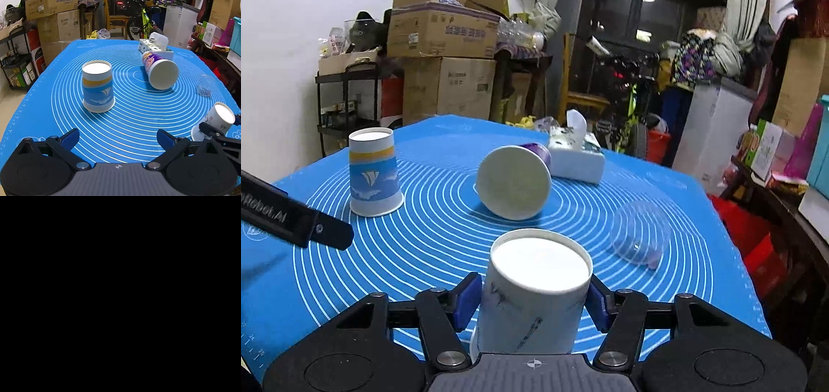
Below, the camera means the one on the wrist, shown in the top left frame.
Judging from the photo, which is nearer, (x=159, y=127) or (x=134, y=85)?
(x=159, y=127)

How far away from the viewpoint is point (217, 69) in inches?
28.15

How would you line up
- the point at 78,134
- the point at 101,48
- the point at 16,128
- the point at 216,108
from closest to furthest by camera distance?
the point at 78,134 < the point at 216,108 < the point at 16,128 < the point at 101,48

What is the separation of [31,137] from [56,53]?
0.96 m

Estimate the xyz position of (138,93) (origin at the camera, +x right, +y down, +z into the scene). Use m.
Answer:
(0.042, -0.010, 0.287)

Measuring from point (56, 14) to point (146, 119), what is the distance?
0.98 metres

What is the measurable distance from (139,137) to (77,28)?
1.26 metres

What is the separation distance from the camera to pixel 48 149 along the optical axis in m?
0.08

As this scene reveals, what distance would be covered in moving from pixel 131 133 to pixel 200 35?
1281 millimetres

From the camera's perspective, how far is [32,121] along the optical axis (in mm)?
204

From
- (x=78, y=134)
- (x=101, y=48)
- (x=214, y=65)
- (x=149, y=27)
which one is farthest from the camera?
(x=149, y=27)

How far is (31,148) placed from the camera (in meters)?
0.07

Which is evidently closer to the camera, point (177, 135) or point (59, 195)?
point (59, 195)

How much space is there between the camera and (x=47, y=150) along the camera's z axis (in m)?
0.08

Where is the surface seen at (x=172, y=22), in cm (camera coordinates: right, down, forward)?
(72.9, -104.8, 134.0)

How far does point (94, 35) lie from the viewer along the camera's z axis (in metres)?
1.41

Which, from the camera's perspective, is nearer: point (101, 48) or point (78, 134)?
point (78, 134)

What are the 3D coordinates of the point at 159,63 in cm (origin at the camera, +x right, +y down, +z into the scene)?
(8.8, -7.7, 25.8)

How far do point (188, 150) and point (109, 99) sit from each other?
175mm

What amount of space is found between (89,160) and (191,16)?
1.65 meters

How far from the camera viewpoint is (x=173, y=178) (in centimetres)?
4.5

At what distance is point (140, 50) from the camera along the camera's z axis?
47.7 centimetres

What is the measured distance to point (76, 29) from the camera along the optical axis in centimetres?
104.5
